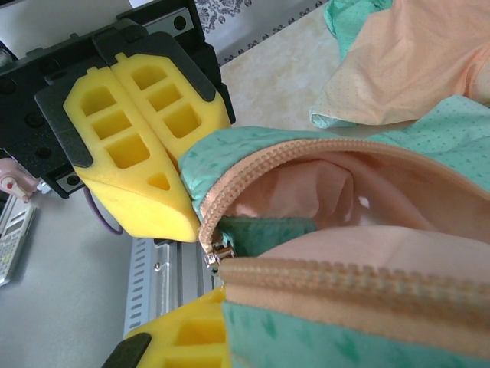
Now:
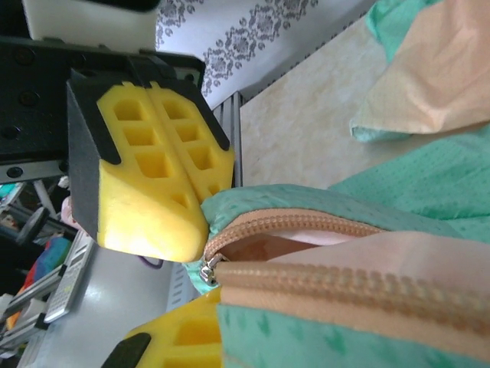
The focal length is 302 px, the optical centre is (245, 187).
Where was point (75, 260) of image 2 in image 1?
[11, 228]
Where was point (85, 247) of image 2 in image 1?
[23, 214]
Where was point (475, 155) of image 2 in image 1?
[404, 146]
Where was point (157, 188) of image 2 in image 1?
moved
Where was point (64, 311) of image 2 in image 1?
[4, 281]
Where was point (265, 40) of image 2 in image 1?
[226, 14]
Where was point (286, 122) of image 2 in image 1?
[246, 100]
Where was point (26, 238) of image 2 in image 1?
out of view
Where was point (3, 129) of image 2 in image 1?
moved
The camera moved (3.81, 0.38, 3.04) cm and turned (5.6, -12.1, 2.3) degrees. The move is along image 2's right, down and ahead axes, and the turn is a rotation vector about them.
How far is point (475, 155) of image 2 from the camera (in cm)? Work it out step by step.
In image 1: (404, 146)
Lens distortion: small
With the camera's turn undone = (404, 146) rotated by (-5.6, 12.1, -2.3) degrees = (493, 163)
Parallax in x = 493 − 475 = 18 px
Pixels from centre = 493 − 245 = 248 px
Depth = (focal length × move right − pixels from centre × move ahead) / parallax = (302 × 3.81 − 248 × 3.04) / 18 = (1150.62 − 753.92) / 18 = 396.7 / 18 = 22.0 cm
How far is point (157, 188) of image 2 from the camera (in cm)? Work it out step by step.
In image 1: it moved, so can't triangulate
Depth ≈ 9.2 cm
